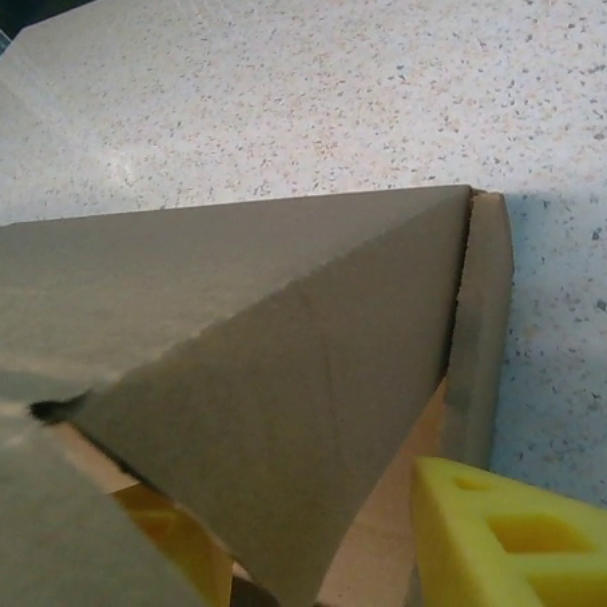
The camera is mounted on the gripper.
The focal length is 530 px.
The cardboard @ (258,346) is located 4 cm from the end effector's fingertips.
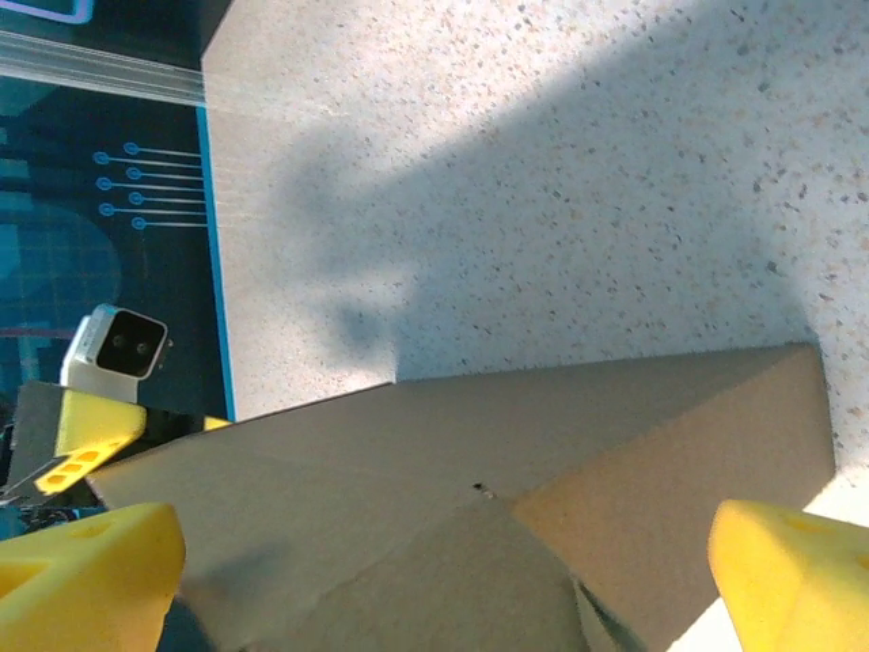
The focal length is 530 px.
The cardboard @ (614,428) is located 6 cm from the end effector's fingertips.
